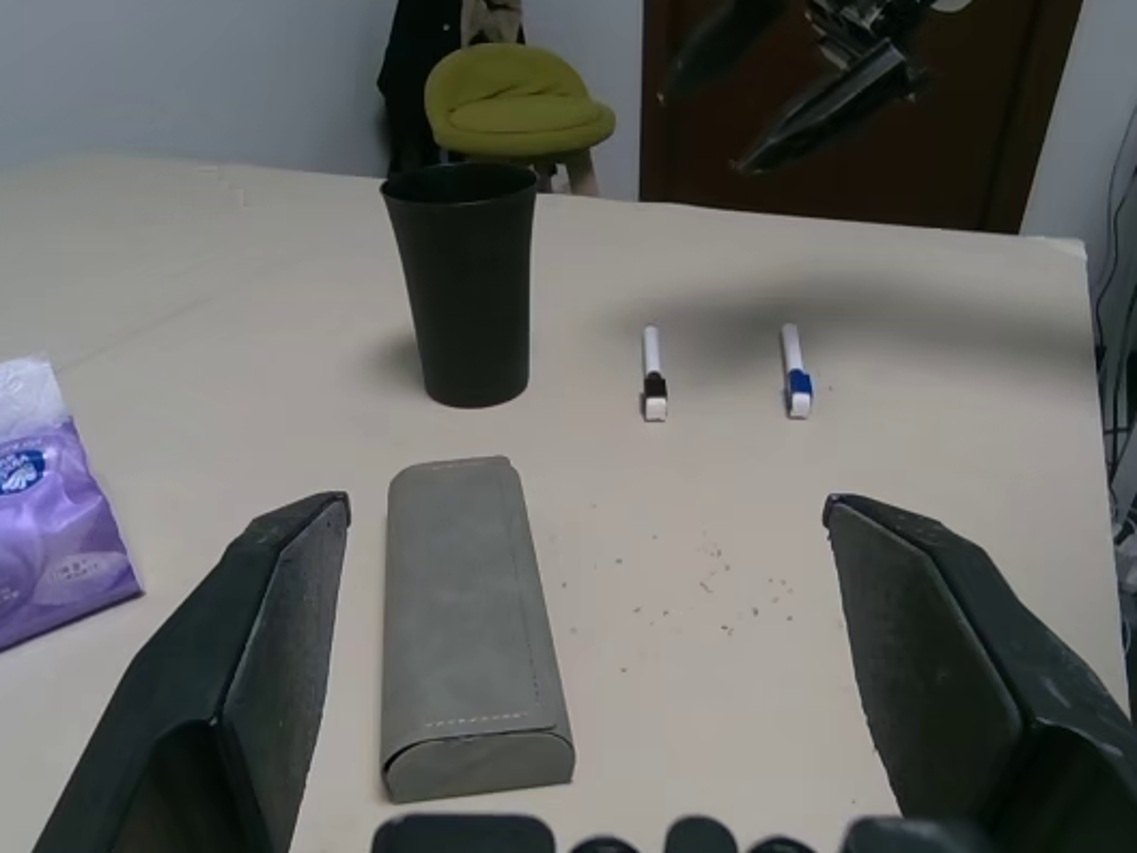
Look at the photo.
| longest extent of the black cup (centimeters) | 13.3 |
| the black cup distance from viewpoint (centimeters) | 40.0 |
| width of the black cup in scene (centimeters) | 6.3 |
